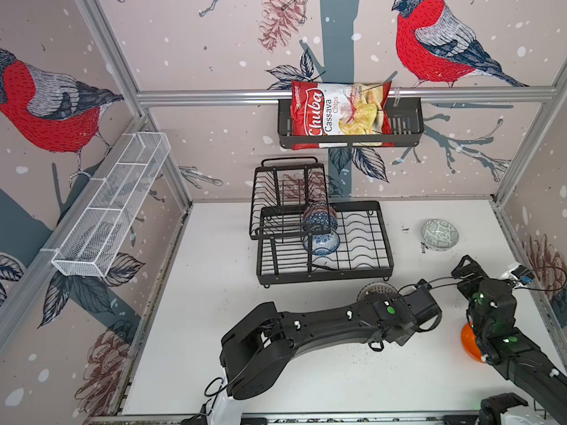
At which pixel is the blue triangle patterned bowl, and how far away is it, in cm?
(320, 217), 112.5 cm
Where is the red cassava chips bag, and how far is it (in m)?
(323, 115), 0.913 m
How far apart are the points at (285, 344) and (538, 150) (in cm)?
104.9
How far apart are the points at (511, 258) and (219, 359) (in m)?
0.959
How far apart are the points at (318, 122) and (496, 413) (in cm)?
79.4
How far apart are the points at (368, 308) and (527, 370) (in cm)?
28.4
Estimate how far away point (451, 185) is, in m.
1.251
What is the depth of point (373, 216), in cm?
118.0
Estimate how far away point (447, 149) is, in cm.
114.7
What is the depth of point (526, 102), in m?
0.991
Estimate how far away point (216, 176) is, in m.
1.220
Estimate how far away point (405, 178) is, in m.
1.238
